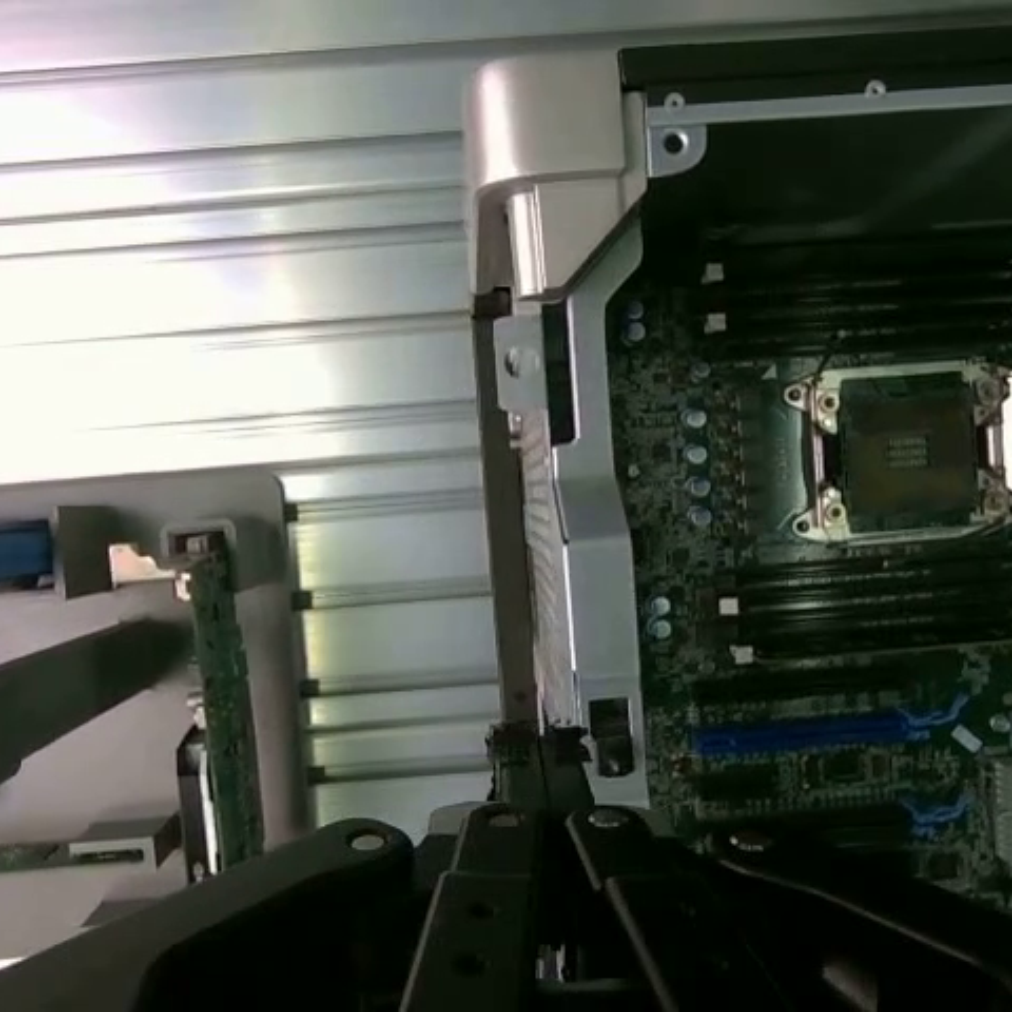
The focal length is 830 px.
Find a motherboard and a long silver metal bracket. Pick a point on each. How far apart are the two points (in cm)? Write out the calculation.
Motherboard: pixel (888, 448), depth ~ 35.3 cm
Long silver metal bracket: pixel (557, 159), depth ~ 20.1 cm
Difference in the image plane ~ 16.4 cm
Depth difference = 35.3 - 20.1 = 15.2 cm
Total distance = sqrt(difference in the image plane**2 + depth difference**2) = sqrt(16.4**2 + 15.2**2) = 22.4 cm
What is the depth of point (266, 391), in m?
0.37
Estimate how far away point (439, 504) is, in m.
0.37
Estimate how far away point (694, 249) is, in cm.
34.0
